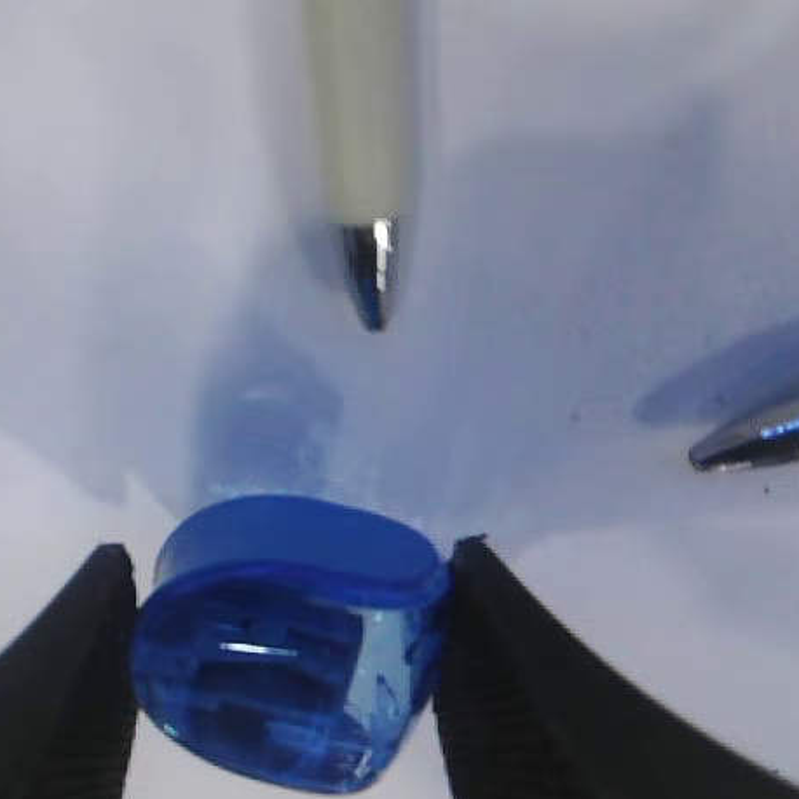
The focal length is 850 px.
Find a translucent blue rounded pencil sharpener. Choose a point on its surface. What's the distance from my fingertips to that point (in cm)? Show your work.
Where the fingertips would meet: pixel (282, 564), depth ≈ 12.1 cm
Translucent blue rounded pencil sharpener: pixel (290, 637), depth ≈ 10.7 cm
Forward = object depth - fingertip depth = 10.7 - 12.1 = -1.4 cm
Right of the fingertips ≈ 0.1 cm
Down from the fingertips ≈ 0.6 cm
Total distance = √(forward² + right² + down²) = √((-1.4)² + 0.1² + 0.6²) = 1.5 cm
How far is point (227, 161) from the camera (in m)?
0.115
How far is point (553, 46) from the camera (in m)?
0.106
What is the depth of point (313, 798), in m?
0.173
